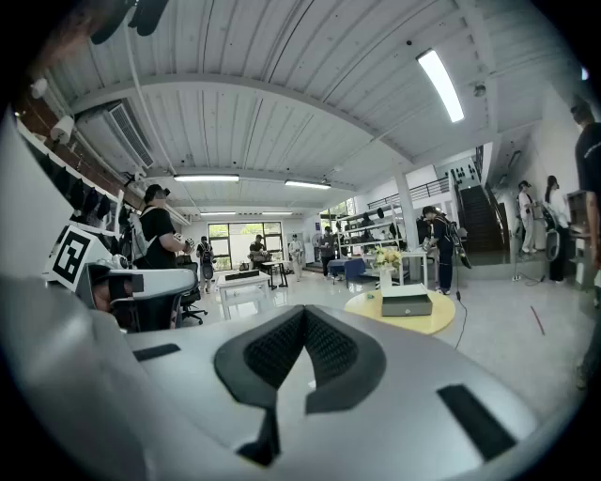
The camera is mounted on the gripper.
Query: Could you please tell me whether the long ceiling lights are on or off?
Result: They are on
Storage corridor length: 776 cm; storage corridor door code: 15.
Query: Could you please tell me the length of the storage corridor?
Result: 776 cm
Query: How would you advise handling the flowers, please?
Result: Gently, keeping them upright and not squeezing the blooms
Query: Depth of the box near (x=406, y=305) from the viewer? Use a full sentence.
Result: Relative to the camera, the box near (x=406, y=305) sits at a depth of 0.52m.
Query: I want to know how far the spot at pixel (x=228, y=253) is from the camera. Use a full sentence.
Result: From the viewpoint of this photo, the spot at pixel (x=228, y=253) is 4.90m away.
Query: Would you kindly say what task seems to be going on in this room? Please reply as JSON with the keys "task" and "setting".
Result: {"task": "several people working or practising at separate stations, some wearing head-mounted gear and backpacks", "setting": "large white indoor workspace"}
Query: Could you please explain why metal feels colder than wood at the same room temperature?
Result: Metal conducts heat away from your skin faster than wood does.
